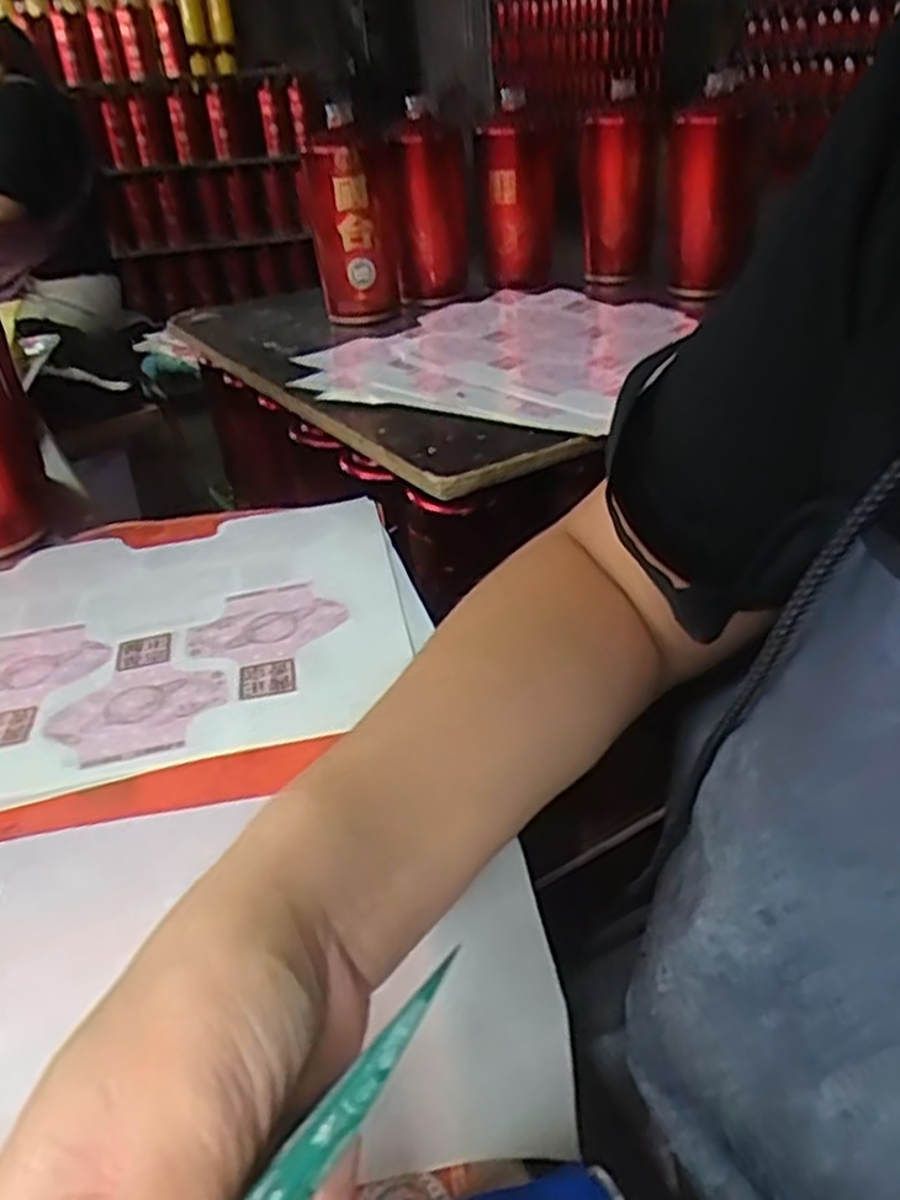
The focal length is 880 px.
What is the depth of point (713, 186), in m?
0.815
